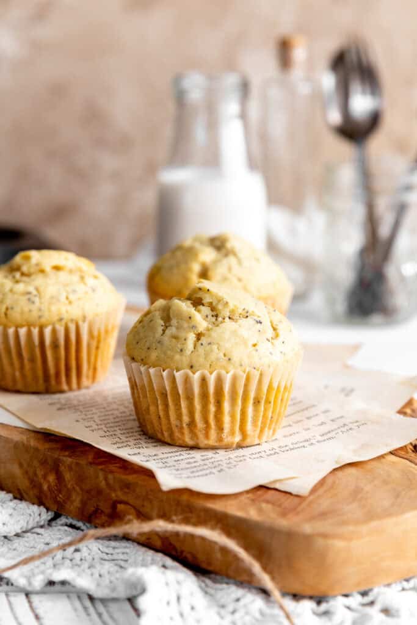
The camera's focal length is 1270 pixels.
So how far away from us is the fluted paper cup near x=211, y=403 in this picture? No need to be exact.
Estimated at 54 centimeters.

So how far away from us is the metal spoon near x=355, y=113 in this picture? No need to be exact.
Estimated at 79 centimeters.

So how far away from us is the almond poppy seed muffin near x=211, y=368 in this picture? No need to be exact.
Estimated at 54 centimeters.

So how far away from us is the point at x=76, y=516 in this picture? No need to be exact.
Estimated at 53 centimeters.

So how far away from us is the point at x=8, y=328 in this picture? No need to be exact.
Estimated at 60 centimeters.

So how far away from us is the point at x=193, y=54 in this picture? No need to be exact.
Estimated at 100 centimeters.

